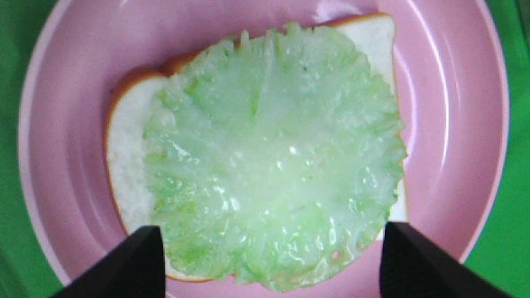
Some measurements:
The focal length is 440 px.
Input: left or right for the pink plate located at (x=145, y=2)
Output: left
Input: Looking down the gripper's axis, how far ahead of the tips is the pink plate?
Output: ~8.2 cm
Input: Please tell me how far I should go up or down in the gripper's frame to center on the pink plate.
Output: up 6.0 cm
